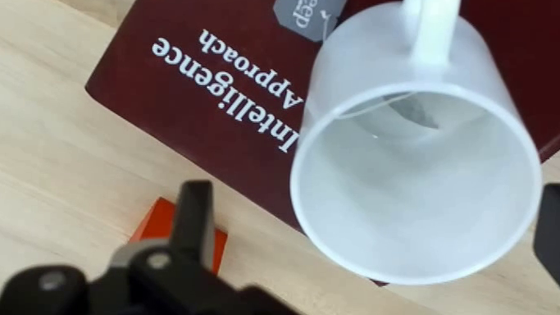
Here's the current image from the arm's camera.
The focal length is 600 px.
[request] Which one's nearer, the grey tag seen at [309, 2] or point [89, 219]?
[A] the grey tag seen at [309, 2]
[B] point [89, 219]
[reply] [A] the grey tag seen at [309, 2]
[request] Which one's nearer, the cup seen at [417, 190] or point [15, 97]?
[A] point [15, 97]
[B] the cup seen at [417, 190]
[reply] [B] the cup seen at [417, 190]
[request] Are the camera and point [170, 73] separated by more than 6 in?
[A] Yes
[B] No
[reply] [A] Yes
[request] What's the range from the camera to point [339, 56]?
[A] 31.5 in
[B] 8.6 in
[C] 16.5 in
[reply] [B] 8.6 in
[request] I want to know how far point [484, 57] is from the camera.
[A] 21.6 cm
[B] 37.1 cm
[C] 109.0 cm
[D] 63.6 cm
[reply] [A] 21.6 cm
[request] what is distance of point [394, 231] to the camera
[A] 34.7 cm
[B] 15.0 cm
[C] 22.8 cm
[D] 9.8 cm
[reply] [C] 22.8 cm
